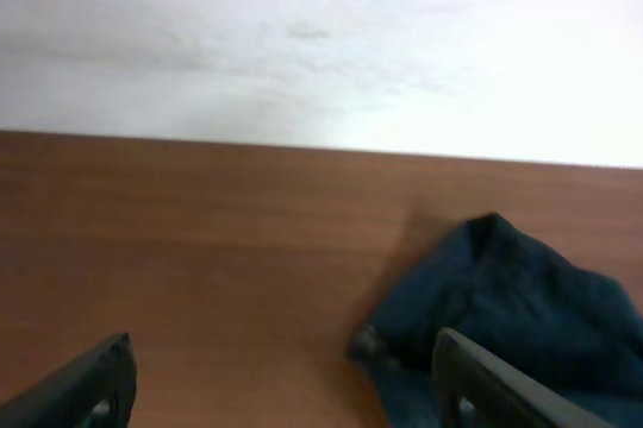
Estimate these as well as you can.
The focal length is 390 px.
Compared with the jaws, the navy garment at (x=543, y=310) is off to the right.
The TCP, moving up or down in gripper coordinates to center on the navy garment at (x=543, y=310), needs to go 20.2 centimetres down.
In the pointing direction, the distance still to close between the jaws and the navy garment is 25.5 centimetres.
